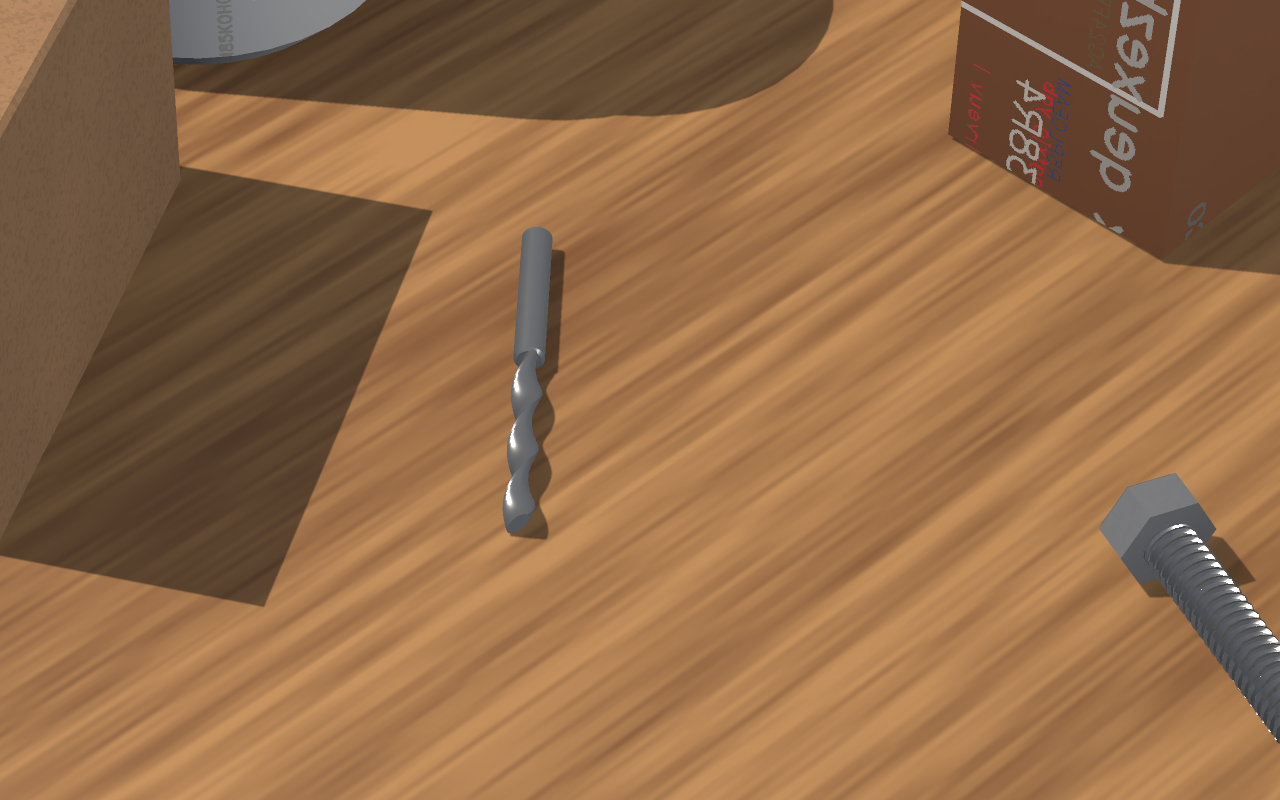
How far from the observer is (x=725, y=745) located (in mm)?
515

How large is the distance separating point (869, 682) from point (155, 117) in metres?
0.13

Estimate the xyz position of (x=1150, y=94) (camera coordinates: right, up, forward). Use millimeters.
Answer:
(71, 43, 569)

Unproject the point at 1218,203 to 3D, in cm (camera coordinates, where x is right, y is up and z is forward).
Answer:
(8.4, 2.8, 59.0)

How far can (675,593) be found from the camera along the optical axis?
535mm

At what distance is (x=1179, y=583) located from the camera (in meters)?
0.53

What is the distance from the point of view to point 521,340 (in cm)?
56.3

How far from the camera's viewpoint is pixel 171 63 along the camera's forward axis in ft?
1.89

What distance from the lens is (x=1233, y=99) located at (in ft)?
1.89

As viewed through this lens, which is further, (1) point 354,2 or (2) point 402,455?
(1) point 354,2

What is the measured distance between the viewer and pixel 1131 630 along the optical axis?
1.745ft

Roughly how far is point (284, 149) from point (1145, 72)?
0.13m

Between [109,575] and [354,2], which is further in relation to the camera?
[354,2]

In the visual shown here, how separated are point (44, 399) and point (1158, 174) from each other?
0.16 meters

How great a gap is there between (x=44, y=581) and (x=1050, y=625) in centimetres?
13.2

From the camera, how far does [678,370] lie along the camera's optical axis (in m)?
0.57

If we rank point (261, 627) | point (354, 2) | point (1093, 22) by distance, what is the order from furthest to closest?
point (354, 2), point (1093, 22), point (261, 627)

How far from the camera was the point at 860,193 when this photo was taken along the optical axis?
59.5cm

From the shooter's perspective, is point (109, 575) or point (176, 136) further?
point (176, 136)

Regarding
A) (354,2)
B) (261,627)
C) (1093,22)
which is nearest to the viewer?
(261,627)

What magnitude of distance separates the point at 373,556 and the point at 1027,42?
12.3 cm

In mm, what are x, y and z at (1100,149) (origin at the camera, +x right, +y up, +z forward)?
(66, 36, 582)

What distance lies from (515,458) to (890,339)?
0.194 feet
